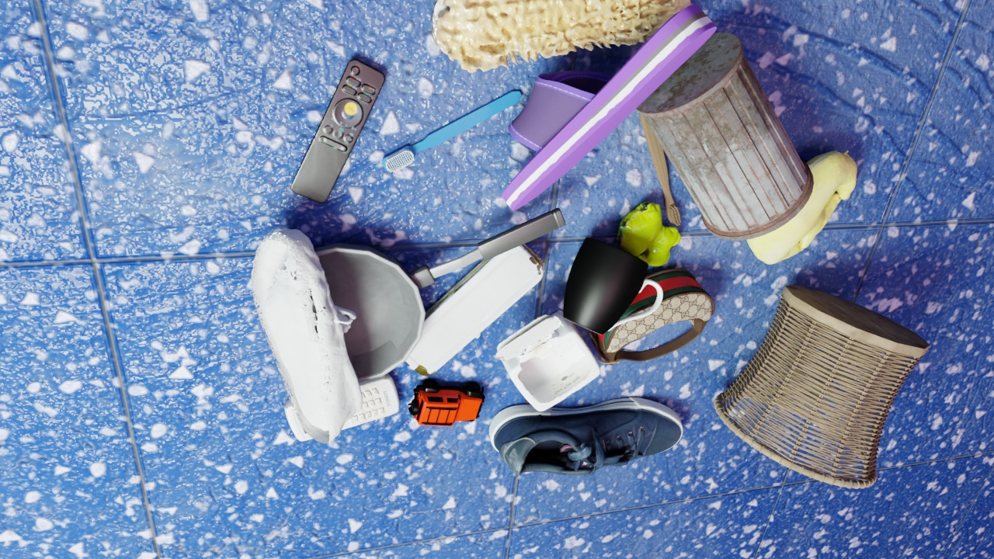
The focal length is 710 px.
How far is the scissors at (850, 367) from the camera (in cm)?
112.6
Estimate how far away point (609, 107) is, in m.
0.68
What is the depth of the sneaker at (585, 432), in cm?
99.0
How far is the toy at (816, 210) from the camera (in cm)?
90.5
